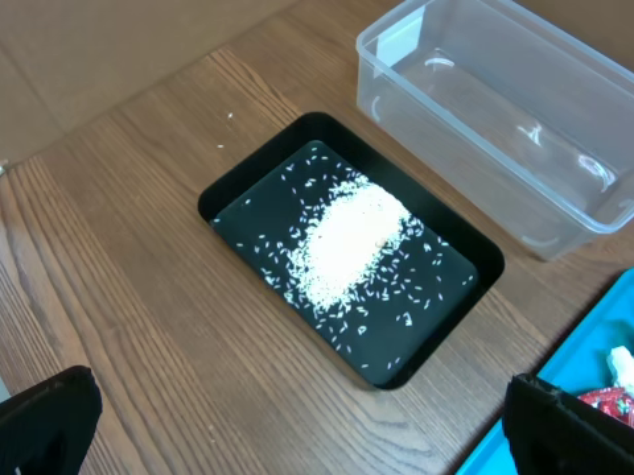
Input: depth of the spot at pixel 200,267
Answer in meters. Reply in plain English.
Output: From the lens, the spot at pixel 200,267 is about 0.445m away.
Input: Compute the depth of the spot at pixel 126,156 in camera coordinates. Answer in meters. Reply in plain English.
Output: The distance from the camera to the spot at pixel 126,156 is 0.502m.
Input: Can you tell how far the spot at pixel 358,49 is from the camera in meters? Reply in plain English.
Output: The spot at pixel 358,49 has a depth from the camera of 0.457m.
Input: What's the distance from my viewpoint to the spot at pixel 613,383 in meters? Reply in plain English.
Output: From the look of it, the spot at pixel 613,383 is 0.394m from the camera.
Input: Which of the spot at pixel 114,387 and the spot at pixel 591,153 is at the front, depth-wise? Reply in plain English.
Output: In the depth comparison of the spot at pixel 114,387 and the spot at pixel 591,153, the closer one is the spot at pixel 114,387.
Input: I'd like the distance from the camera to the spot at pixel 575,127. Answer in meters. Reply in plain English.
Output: From the lens, the spot at pixel 575,127 is about 0.504m away.
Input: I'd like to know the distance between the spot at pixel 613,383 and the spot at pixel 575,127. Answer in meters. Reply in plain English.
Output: The segment joining the spot at pixel 613,383 and the spot at pixel 575,127 has a length of 0.284m.
